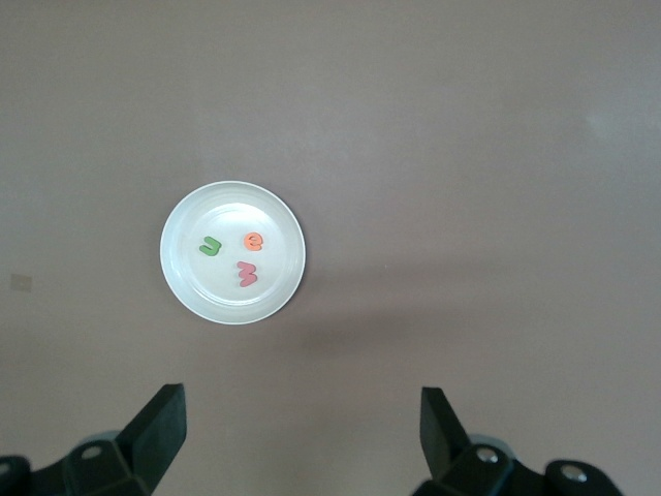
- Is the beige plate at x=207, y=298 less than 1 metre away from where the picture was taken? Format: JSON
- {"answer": true}
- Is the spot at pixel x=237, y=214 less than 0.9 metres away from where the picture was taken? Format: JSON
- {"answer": true}
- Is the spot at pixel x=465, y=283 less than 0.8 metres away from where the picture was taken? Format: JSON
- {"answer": true}
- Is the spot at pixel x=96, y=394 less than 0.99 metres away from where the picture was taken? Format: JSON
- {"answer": true}
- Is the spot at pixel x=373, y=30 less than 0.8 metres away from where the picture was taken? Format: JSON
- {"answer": true}
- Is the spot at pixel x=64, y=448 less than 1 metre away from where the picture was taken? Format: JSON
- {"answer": true}
